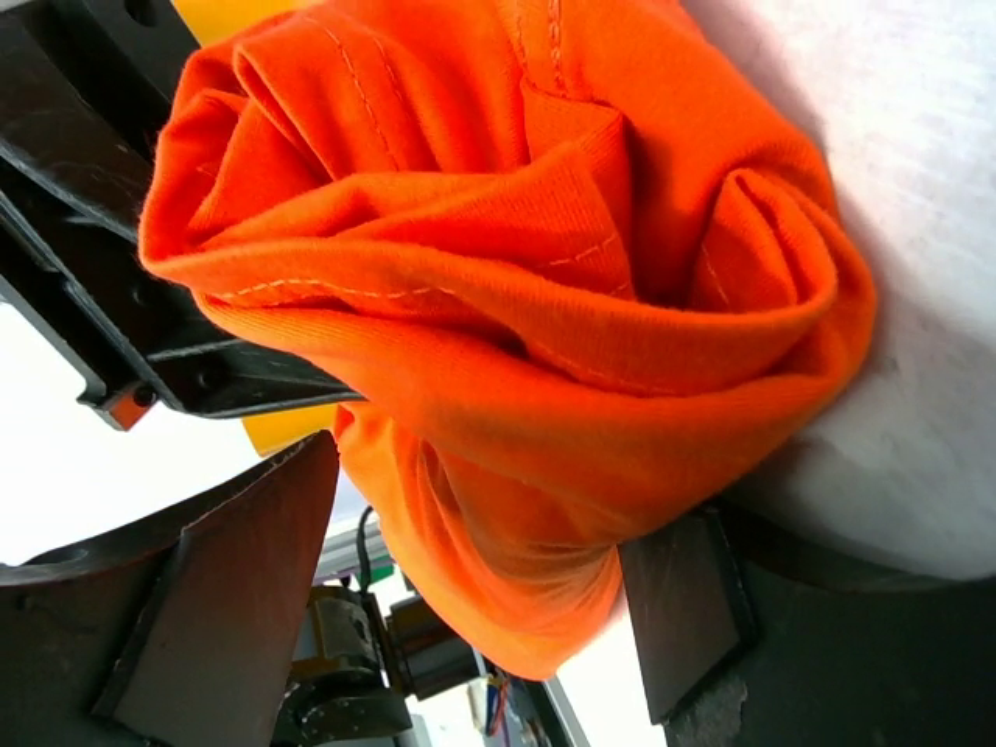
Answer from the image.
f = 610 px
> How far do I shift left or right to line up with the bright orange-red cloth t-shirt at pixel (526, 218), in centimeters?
right: 1.0 cm
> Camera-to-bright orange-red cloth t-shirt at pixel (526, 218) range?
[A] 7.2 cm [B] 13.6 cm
A
